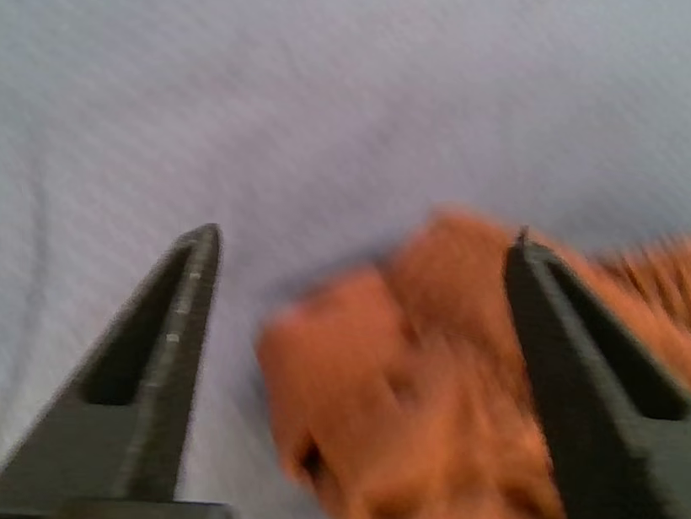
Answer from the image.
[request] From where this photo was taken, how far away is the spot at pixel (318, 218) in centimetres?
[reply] 21.9 cm
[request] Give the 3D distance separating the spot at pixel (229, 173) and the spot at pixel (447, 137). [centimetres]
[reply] 9.9 cm
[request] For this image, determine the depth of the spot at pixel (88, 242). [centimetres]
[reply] 18.8 cm
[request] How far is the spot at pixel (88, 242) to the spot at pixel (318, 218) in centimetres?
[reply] 8.6 cm
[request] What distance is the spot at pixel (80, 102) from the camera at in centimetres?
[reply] 19.7 cm
